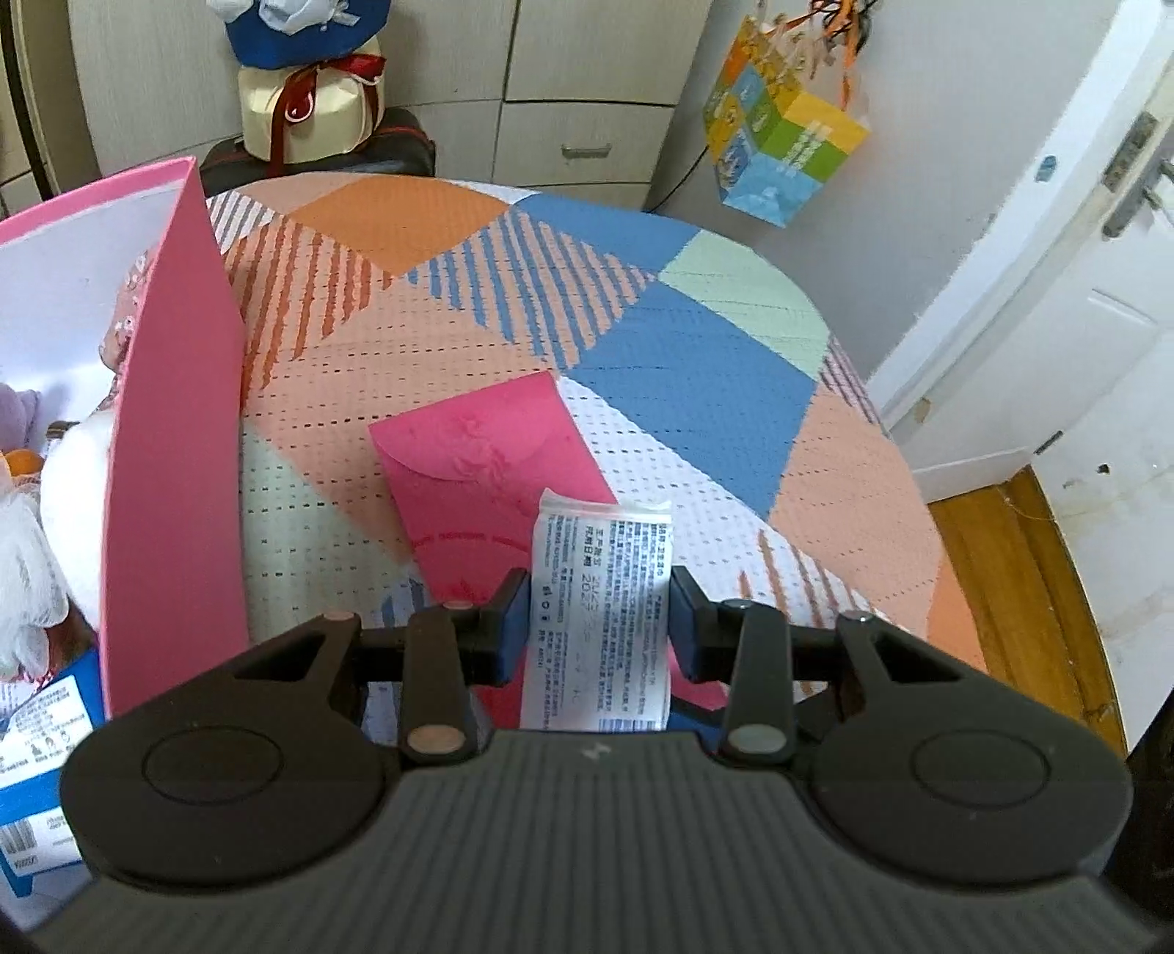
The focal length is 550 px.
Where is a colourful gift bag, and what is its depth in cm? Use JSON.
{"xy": [782, 140], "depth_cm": 54.0}
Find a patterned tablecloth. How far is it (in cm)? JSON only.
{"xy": [705, 368], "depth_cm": 30.9}
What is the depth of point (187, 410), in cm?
14.8
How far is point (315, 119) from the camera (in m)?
0.495
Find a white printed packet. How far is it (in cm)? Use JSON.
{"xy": [600, 595], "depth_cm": 14.4}
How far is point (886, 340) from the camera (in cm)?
60.0
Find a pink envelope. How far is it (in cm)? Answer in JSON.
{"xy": [485, 456], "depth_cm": 23.5}
